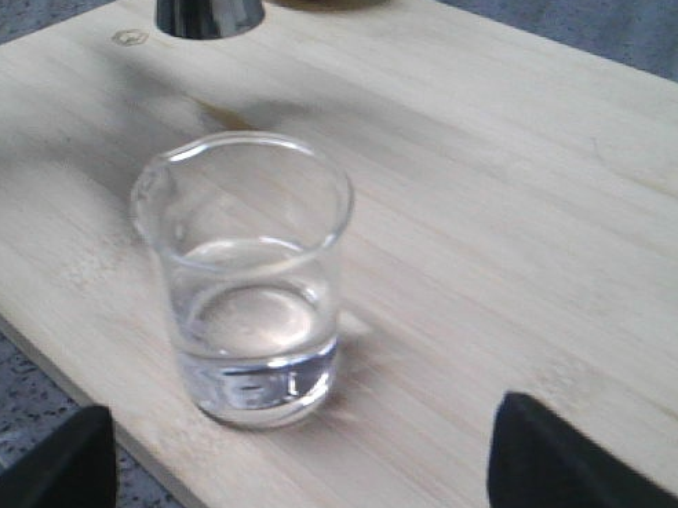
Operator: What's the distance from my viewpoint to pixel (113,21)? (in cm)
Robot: About 33.9cm from the camera.
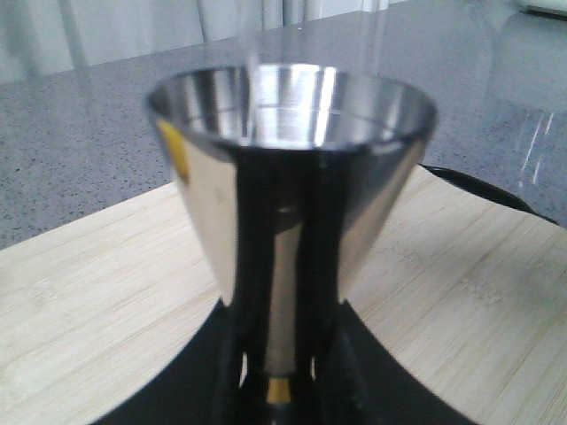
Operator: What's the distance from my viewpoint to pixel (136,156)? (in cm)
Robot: About 36.6cm from the camera.
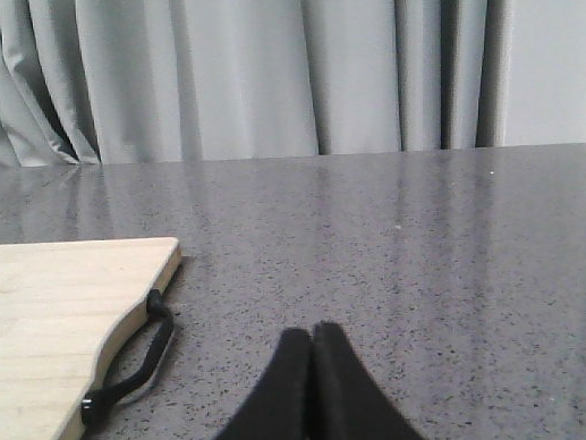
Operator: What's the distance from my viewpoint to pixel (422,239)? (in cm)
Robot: About 44.5cm from the camera.
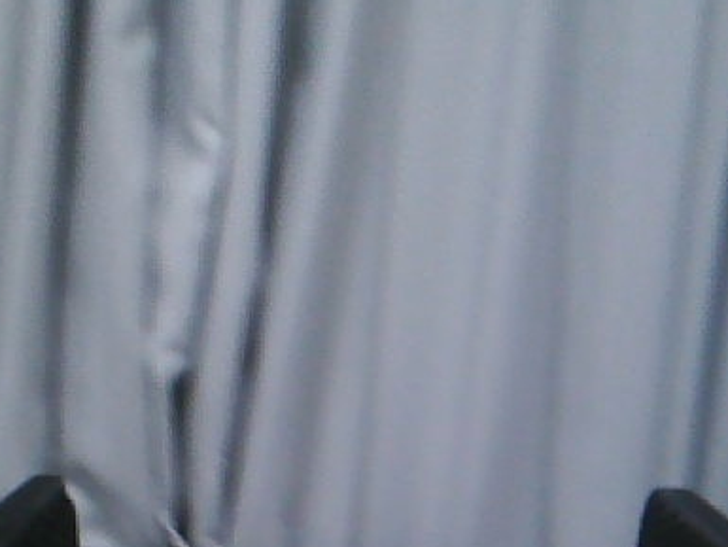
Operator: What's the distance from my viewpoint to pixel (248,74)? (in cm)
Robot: About 66.9cm from the camera.
